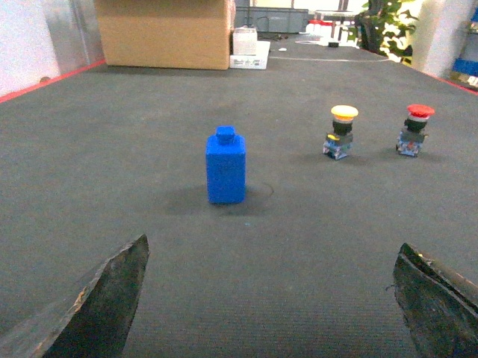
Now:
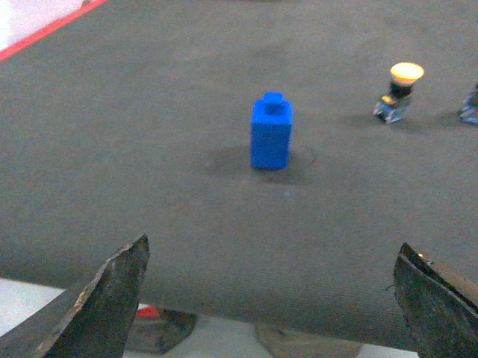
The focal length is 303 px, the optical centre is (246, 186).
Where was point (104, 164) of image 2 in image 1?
[49, 211]
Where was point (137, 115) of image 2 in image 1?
[89, 166]
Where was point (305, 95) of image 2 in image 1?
[257, 141]
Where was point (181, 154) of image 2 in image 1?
[136, 197]
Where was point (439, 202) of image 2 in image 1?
[395, 219]
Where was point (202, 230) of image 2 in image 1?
[158, 266]
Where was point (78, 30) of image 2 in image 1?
[32, 100]
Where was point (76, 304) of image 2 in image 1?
on the gripper
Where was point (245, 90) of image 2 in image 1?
[200, 140]
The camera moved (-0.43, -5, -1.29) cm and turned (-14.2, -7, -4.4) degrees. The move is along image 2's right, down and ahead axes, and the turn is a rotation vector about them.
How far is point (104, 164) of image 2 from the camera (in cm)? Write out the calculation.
In image 1: (49, 211)
Lens distortion: small
With the camera's turn undone = (49, 211) rotated by (14.2, 7, 4.4) degrees = (97, 123)
Parallax in y = 123 - 164 = -41 px
Pixels from centre = 123 - 186 = -63 px
Depth = (focal length * move down - pixels from centre * move ahead) / parallax = (303 * (-5) - (-63) * (-1.29)) / (-41) = (-1515 - 81.27) / (-41) = -1596.27 / (-41) = 38.9 cm
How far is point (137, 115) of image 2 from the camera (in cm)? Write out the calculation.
In image 1: (89, 166)
Lens distortion: small
With the camera's turn undone = (89, 166) rotated by (14.2, 7, 4.4) degrees = (132, 80)
Parallax in y = 80 - 115 = -35 px
Pixels from centre = 80 - 186 = -106 px
Depth = (focal length * move down - pixels from centre * move ahead) / parallax = (303 * (-5) - (-106) * (-1.29)) / (-35) = (-1515 - 136.74) / (-35) = -1651.74 / (-35) = 47.2 cm
